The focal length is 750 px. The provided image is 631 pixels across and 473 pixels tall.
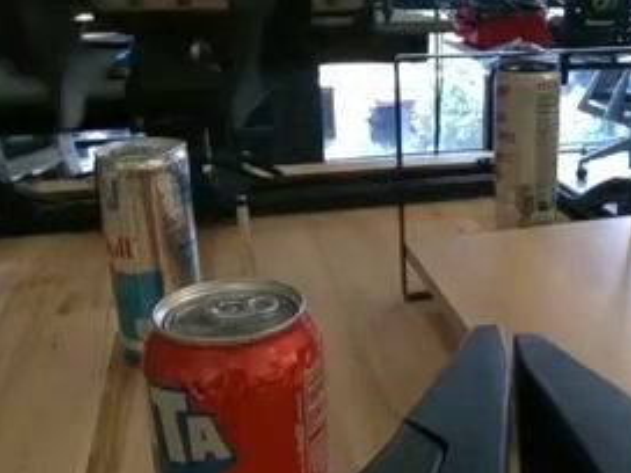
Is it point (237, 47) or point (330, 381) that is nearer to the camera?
point (237, 47)

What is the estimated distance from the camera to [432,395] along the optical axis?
0.080m

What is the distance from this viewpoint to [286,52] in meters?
0.336

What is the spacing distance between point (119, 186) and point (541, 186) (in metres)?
0.353

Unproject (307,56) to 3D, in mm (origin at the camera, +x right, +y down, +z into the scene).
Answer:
(-2, -79, 340)

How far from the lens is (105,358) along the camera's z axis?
1.688 feet

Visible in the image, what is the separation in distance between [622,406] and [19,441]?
413 mm

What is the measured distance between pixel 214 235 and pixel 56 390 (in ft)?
0.875

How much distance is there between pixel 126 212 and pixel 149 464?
0.472 feet

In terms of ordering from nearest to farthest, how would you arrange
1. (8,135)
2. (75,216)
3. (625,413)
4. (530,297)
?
(625,413), (530,297), (75,216), (8,135)

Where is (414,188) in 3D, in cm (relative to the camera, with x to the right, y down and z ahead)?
(10.6, -5.0, 79.3)

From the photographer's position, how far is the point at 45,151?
108.5 cm

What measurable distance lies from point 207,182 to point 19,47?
1.503 ft

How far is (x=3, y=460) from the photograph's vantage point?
16.44 inches

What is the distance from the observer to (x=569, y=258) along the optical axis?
509 millimetres

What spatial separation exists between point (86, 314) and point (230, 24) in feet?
1.018

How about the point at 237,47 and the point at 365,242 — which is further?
the point at 365,242

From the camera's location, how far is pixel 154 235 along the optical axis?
466mm

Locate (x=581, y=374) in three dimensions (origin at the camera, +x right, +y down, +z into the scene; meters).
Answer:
(0.031, 0.016, 0.083)

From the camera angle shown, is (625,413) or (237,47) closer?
(625,413)

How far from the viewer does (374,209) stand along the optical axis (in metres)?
0.773

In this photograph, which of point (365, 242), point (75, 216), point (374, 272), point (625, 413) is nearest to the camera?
point (625, 413)

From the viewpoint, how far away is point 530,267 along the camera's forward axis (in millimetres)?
500
